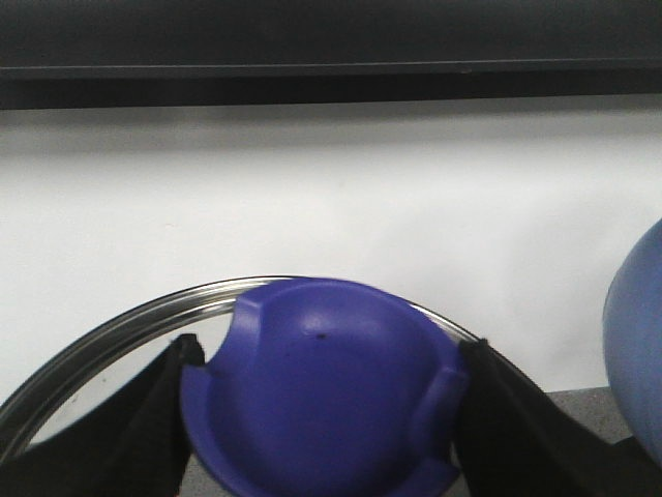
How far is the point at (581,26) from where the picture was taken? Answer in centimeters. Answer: Somewhere near 31 cm.
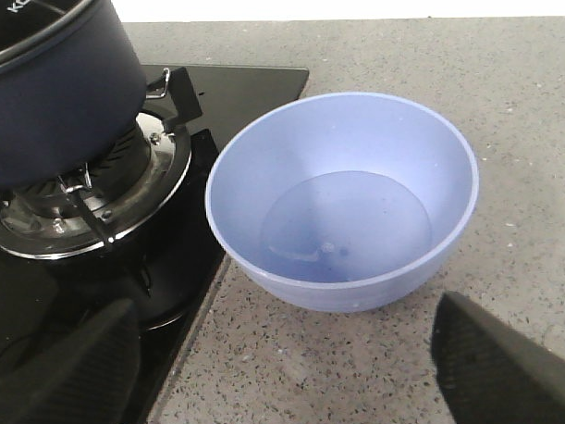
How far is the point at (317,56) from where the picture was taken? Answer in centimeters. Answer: Somewhere near 47 cm.
